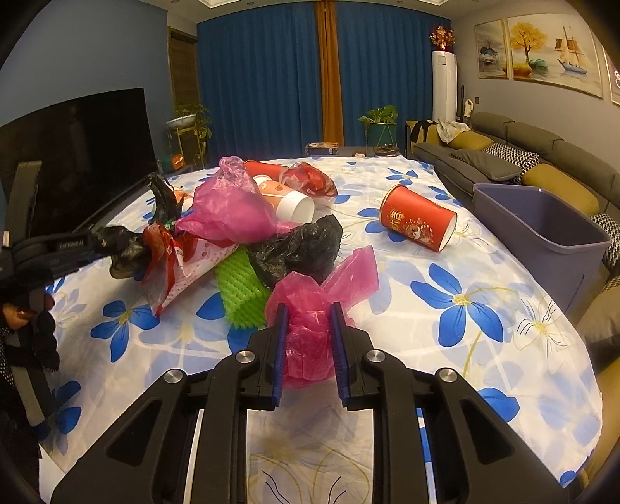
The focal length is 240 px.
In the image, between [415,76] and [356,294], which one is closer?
[356,294]

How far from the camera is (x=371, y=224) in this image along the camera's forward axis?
326 mm

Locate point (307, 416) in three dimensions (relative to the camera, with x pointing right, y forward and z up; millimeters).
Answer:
(-1, 130, -106)

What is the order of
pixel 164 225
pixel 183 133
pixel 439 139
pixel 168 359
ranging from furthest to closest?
pixel 439 139
pixel 183 133
pixel 164 225
pixel 168 359

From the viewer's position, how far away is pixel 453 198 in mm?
396

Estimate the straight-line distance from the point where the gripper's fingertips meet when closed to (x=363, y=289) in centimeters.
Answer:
3.5

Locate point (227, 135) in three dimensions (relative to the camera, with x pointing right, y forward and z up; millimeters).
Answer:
(-1161, 3005, 1701)

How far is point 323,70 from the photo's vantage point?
2468 mm

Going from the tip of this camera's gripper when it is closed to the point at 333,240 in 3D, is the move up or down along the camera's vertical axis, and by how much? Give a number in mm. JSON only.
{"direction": "up", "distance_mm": 47}

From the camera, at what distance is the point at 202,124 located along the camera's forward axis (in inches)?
81.61

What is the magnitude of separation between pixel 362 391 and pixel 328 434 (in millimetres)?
89

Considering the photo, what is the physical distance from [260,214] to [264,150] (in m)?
3.302

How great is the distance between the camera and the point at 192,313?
0.209 metres

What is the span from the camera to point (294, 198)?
0.932 feet

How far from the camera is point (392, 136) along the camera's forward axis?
1.241m

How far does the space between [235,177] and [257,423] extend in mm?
212

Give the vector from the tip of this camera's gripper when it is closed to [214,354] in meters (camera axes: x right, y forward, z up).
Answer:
(-0.077, 0.042, -0.045)

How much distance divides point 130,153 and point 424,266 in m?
2.063

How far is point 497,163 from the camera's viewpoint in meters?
1.312

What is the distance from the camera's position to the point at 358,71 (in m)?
2.448

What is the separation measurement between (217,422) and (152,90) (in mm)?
2730

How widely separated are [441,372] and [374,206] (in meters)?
0.334

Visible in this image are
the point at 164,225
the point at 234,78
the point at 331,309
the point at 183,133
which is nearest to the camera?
the point at 331,309

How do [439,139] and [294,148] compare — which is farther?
[294,148]

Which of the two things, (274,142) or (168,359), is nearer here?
(168,359)

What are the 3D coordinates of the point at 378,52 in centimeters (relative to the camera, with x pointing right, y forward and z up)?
(94.0, 224.8, 267.2)

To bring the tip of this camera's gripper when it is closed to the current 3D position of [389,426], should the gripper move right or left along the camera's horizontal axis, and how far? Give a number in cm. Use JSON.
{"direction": "right", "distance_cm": 2.0}
